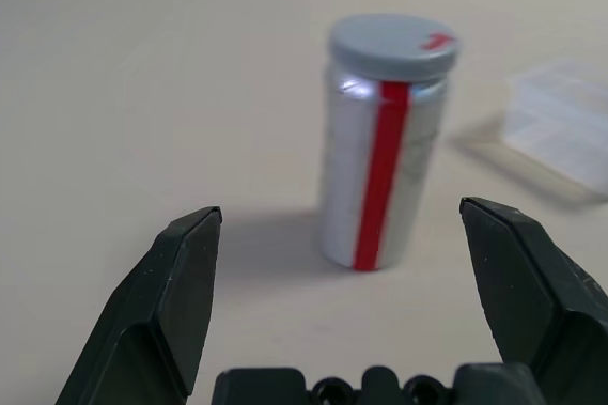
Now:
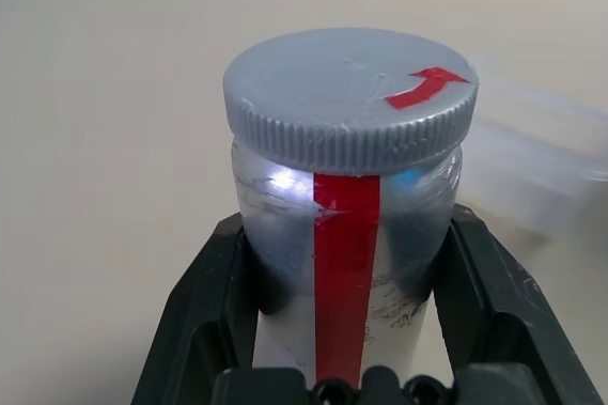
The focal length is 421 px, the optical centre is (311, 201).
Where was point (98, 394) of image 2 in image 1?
[293, 240]
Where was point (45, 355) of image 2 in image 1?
[258, 215]
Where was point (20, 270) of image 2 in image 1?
[235, 169]
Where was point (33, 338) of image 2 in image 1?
[250, 205]
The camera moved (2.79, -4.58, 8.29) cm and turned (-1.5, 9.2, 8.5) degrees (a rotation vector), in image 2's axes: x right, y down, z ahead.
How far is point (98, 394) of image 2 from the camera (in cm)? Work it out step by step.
Same point in image 1: (293, 240)
Lens distortion: small
Corrected for the turn = (293, 240) rotated by (1.5, -9.2, -8.5) degrees = (230, 237)
Parallax in y = 237 − 394 = -157 px
Pixels from centre = 237 − 201 = 36 px
Depth = (focal length × move down − pixels from centre × move ahead) ÷ parallax = (421 × (-4.58) − 36 × 8.29) ÷ (-157) = (-1928.18 − 298.44) ÷ (-157) = -2226.62 ÷ (-157) = 14.2 cm
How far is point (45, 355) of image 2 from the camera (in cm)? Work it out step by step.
Same point in image 1: (258, 215)
Lens distortion: small
Corrected for the turn = (258, 215) rotated by (1.5, -9.2, -8.5) degrees = (190, 217)
Parallax in x = 190 − 45 = 145 px
Pixels from centre = 190 − 311 = -121 px
Depth = (focal length × move right − pixels from centre × move ahead) ÷ parallax = (421 × 2.79 − (-121) × 8.29) ÷ 145 = (1174.59 − (-1003.09)) ÷ 145 = 2177.68 ÷ 145 = 15.0 cm
